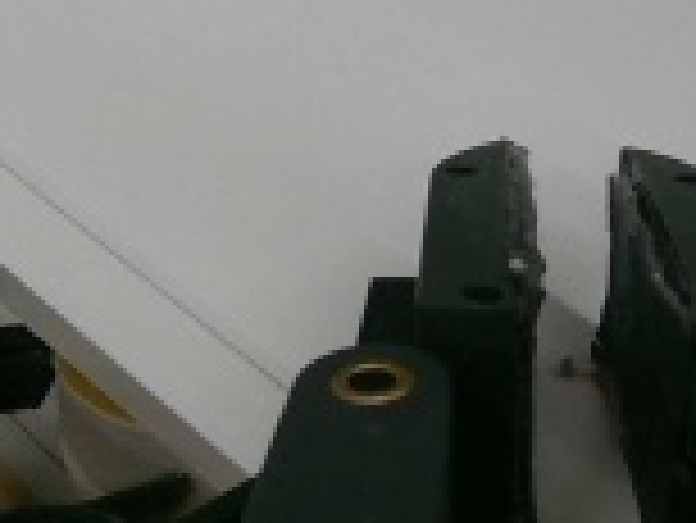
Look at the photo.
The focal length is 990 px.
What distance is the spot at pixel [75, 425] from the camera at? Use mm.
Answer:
240
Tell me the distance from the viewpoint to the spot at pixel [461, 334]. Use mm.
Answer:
74
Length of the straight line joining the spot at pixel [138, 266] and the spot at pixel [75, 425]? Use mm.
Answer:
130
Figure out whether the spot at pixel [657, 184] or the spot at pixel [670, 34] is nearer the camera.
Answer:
spot at pixel [657, 184]
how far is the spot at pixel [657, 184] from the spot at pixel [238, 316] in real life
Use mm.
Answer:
51
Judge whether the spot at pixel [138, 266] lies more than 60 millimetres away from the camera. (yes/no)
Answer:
Yes
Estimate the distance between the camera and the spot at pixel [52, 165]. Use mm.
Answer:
130
